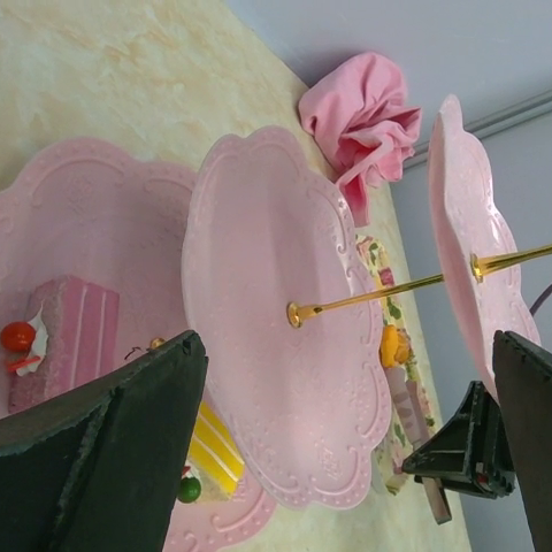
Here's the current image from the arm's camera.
Question: To look directly at the pink cake slice at (x=76, y=304), should a person sharing the camera's viewpoint turn right or left?
A) left
B) right
Answer: A

Question: If a pointer landed on the pink cake slice at (x=76, y=304) when it was meant for the yellow cake slice at (x=215, y=462), which direction would correct it, left or right?
A) left
B) right
Answer: B

